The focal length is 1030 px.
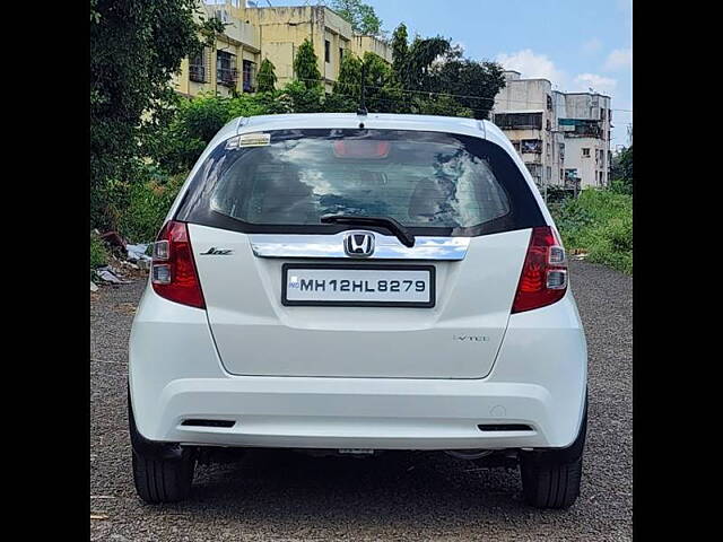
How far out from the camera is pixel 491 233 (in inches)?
147

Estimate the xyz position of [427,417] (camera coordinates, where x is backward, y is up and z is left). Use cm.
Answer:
(-363, -52, -23)

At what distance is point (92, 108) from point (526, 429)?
1188cm

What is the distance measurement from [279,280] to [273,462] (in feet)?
5.36

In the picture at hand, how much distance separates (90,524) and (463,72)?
56.3 m

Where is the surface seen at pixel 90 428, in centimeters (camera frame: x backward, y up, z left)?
(-578, -88, 152)

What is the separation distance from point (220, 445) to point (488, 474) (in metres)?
1.67

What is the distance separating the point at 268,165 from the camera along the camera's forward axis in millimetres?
3922

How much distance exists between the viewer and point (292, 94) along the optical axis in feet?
130

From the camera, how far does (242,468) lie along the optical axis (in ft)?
16.2

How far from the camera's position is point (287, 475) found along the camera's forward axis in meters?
4.78

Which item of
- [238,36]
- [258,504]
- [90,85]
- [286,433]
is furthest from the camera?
[238,36]

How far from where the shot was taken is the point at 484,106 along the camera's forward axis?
59688 millimetres

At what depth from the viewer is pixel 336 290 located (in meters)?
3.66

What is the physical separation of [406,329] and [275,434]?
59cm

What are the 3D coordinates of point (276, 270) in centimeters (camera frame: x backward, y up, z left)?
(-367, 0, 30)

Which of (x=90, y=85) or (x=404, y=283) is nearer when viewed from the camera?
(x=404, y=283)

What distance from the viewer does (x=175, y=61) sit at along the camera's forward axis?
15.7 meters

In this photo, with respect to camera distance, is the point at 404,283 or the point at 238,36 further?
the point at 238,36

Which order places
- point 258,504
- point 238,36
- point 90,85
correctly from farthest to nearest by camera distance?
1. point 238,36
2. point 90,85
3. point 258,504

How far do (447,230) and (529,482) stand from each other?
3.83ft

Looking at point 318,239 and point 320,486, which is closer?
point 318,239

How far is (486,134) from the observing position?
4.07 meters
